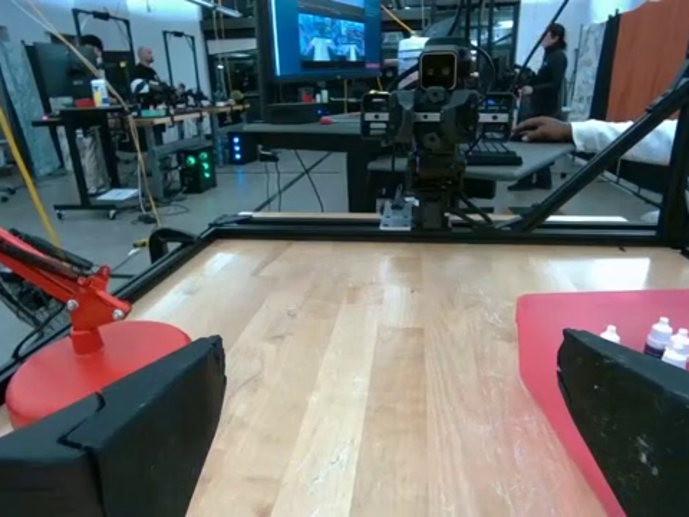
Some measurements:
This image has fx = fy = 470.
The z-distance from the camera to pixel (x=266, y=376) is 0.425 m.
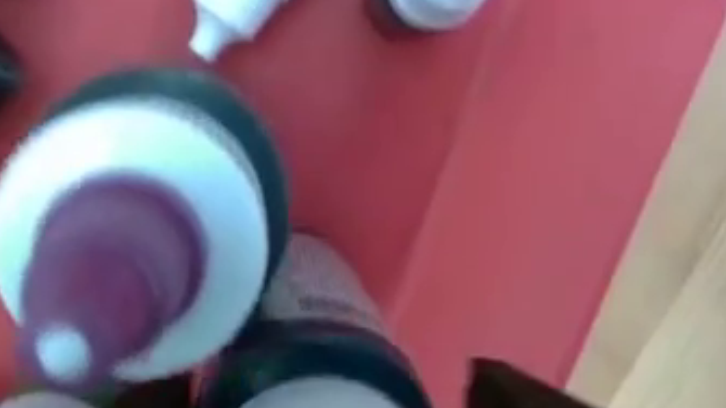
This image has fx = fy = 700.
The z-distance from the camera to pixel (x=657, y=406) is 0.193 m.
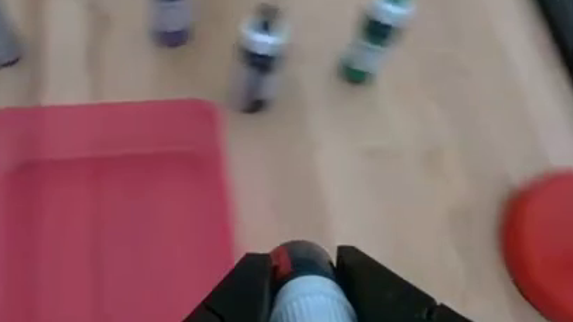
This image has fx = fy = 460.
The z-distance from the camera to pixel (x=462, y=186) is 0.423 m.
